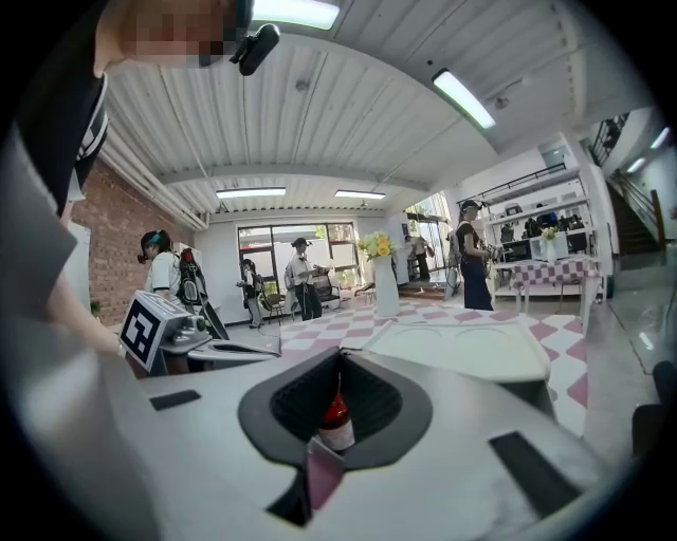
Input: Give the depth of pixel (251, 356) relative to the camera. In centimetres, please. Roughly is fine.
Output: 16
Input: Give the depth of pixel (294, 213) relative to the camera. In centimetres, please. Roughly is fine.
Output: 439
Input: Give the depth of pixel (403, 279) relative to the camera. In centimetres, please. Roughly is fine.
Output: 488
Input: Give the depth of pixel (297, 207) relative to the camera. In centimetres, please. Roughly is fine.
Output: 437
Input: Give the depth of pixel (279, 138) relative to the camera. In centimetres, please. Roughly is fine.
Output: 183
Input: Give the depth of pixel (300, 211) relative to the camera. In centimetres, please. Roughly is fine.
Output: 446
